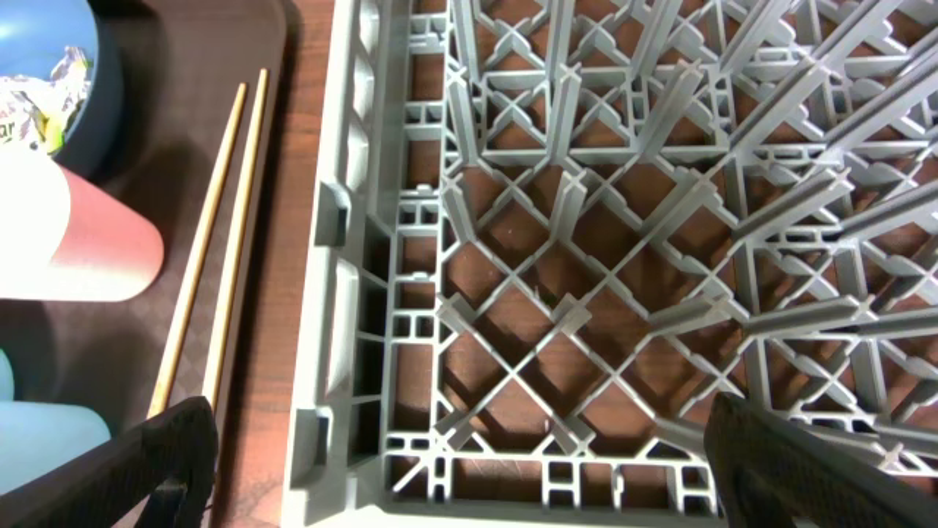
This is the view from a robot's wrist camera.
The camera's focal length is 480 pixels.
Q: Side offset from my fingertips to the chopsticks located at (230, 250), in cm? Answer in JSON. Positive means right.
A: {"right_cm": -15.0}
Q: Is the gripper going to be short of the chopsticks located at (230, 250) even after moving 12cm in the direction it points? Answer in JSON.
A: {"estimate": true}
